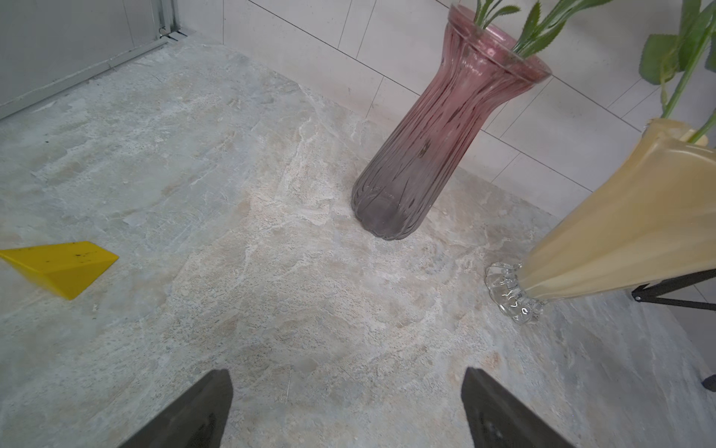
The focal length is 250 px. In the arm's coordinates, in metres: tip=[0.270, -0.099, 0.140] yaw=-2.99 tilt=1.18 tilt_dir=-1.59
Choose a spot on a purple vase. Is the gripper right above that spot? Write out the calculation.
Purple vase: pixel (433, 148)
Going straight down, the gripper lands at: (282, 414)
Error right in the image ≈ 0.098 m
Error up in the image ≈ 0.205 m
Image right, in the arm's axes = (cos(yaw), sin(yaw)) = (cos(-2.99), sin(-2.99)) = (-0.989, -0.151)
Image up, in the arm's axes = (-sin(yaw), cos(yaw)) = (0.151, -0.989)
Move = error right · image right + error up · image up = 0.098 · (-0.989, -0.151) + 0.205 · (0.151, -0.989) = (-0.066, -0.218) m
Goal = tip + move = (0.270, -0.099) + (-0.066, -0.218) = (0.204, -0.317) m
Distance to move = √((-0.066)² + (-0.218)²) = 0.228 m
Lined up (within 0.02 m)? 0.228 ≥ 0.02, so no
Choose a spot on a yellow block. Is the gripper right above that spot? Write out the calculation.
Yellow block: pixel (58, 267)
Going straight down, the gripper lands at: (282, 414)
Error right in the image ≈ -0.166 m
Error up in the image ≈ 0.070 m
Image right, in the arm's axes = (cos(yaw), sin(yaw)) = (cos(-2.99), sin(-2.99)) = (-0.989, -0.151)
Image up, in the arm's axes = (-sin(yaw), cos(yaw)) = (0.151, -0.989)
Move = error right · image right + error up · image up = -0.166 · (-0.989, -0.151) + 0.070 · (0.151, -0.989) = (0.175, -0.044) m
Goal = tip + move = (0.270, -0.099) + (0.175, -0.044) = (0.445, -0.143) m
Distance to move = √(0.175² + (-0.044)²) = 0.180 m
Lined up (within 0.02 m)? 0.180 ≥ 0.02, so no
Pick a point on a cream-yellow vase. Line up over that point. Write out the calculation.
Cream-yellow vase: pixel (627, 232)
Going straight down, the gripper lands at: (282, 414)
Error right in the image ≈ 0.266 m
Error up in the image ≈ 0.123 m
Image right, in the arm's axes = (cos(yaw), sin(yaw)) = (cos(-2.99), sin(-2.99)) = (-0.989, -0.151)
Image up, in the arm's axes = (-sin(yaw), cos(yaw)) = (0.151, -0.989)
Move = error right · image right + error up · image up = 0.266 · (-0.989, -0.151) + 0.123 · (0.151, -0.989) = (-0.245, -0.162) m
Goal = tip + move = (0.270, -0.099) + (-0.245, -0.162) = (0.025, -0.261) m
Distance to move = √((-0.245)² + (-0.162)²) = 0.294 m
Already lined up (within 0.02 m)? 0.294 ≥ 0.02, so no
